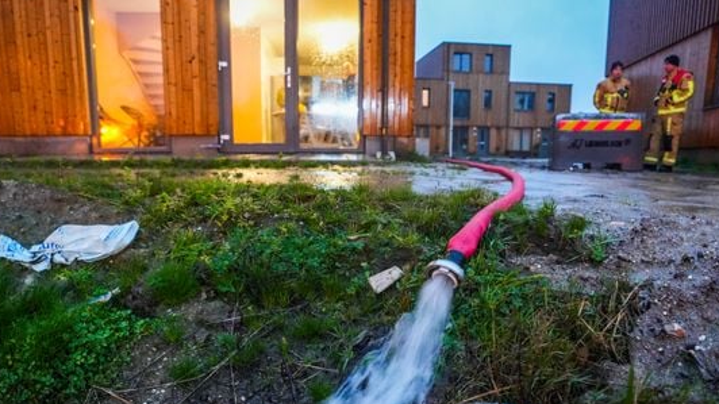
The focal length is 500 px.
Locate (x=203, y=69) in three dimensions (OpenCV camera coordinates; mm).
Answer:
(-2953, -2475, 9511)

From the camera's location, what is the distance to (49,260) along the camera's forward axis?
300cm

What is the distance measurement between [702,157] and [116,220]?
1354cm

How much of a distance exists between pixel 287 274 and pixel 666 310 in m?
1.84

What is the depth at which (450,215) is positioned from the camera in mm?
3358

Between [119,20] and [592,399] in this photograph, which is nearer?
[592,399]

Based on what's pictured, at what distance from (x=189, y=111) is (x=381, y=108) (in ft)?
11.9

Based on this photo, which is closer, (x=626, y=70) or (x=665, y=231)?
(x=665, y=231)

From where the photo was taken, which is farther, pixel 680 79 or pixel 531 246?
pixel 680 79

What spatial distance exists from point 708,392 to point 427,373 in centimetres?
97

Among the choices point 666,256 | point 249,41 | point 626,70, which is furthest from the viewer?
point 626,70

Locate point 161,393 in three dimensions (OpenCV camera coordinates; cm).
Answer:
(-88, 86, 214)

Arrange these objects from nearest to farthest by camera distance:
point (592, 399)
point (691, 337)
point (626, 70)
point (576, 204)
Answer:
point (592, 399) < point (691, 337) < point (576, 204) < point (626, 70)

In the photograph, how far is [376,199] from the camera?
3.86 meters

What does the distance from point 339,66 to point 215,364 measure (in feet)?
26.7

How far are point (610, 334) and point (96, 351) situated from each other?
7.56 feet

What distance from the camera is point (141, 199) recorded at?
3792 mm

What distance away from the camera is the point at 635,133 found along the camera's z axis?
955 centimetres

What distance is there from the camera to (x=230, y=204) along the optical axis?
3490 millimetres

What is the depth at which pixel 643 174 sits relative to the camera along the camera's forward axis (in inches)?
333

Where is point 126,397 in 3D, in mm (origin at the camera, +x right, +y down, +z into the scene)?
(-1035, 870, 2123)

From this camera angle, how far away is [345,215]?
344 centimetres

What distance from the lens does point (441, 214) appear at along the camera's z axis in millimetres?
3361
